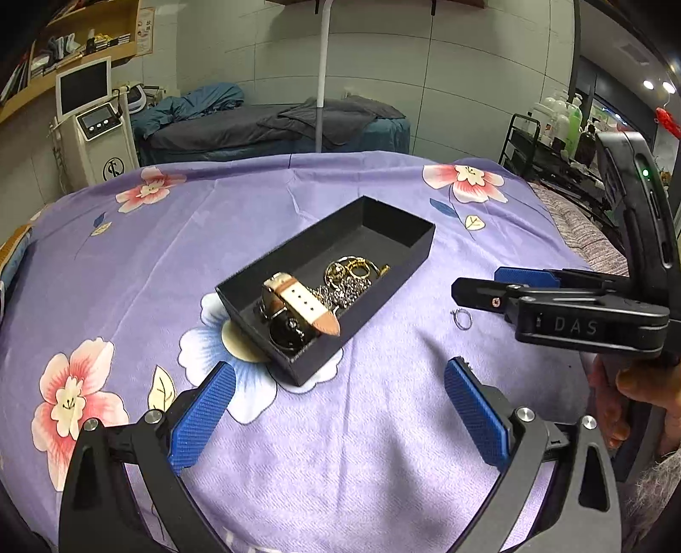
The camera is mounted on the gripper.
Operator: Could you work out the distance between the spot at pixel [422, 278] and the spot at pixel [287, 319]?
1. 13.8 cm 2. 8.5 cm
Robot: 1.
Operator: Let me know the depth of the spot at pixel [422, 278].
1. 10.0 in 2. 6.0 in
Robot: 1.
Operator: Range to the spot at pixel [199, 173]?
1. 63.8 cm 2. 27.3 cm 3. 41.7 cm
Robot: 3.
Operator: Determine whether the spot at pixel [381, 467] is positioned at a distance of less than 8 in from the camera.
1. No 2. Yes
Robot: 2.
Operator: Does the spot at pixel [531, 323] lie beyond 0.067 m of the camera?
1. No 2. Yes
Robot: 2.
